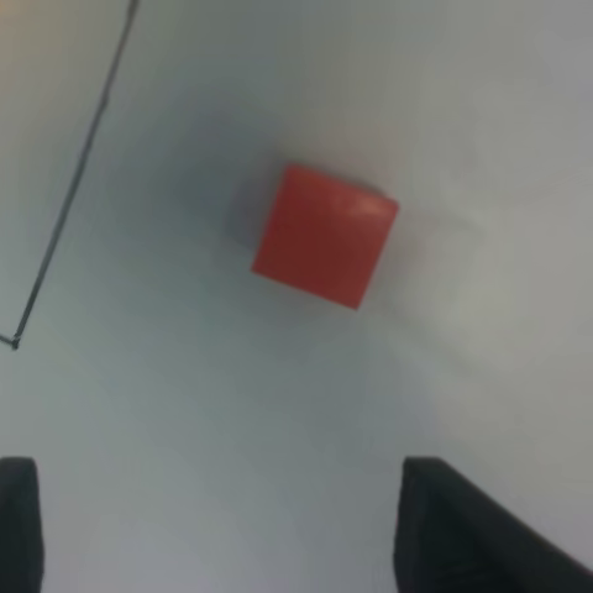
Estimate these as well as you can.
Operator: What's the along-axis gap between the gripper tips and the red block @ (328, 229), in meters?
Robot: 0.145 m
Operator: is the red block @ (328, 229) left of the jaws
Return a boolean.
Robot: false
